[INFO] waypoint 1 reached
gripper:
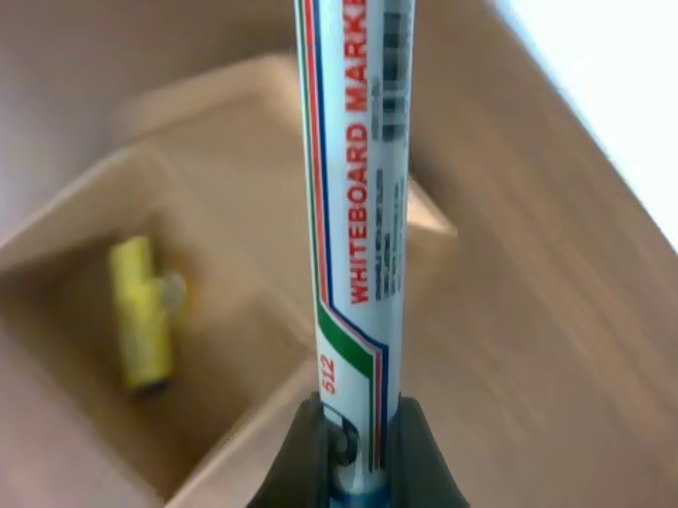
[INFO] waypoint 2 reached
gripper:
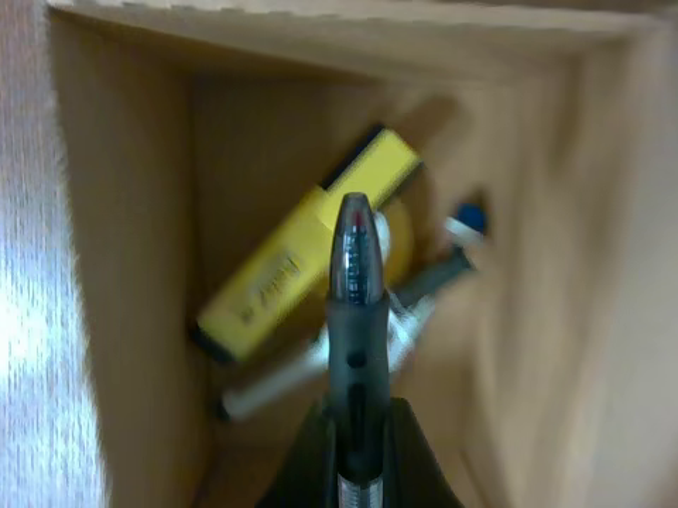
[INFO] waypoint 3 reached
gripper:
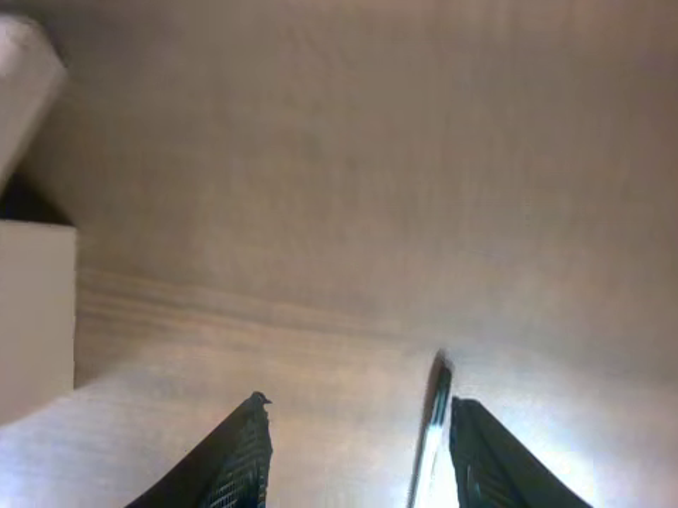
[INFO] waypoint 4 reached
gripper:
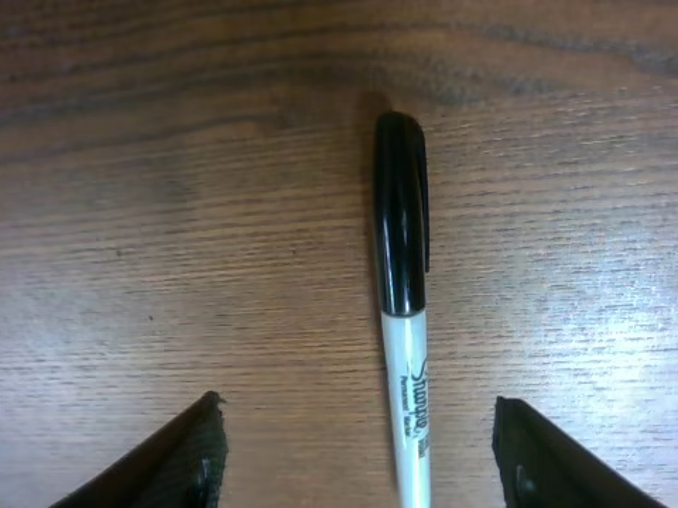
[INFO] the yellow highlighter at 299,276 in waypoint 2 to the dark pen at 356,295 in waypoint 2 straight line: 11 cm
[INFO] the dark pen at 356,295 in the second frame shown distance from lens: 8 cm
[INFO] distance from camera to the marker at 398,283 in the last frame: 11 cm
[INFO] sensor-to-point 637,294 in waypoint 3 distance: 35 cm
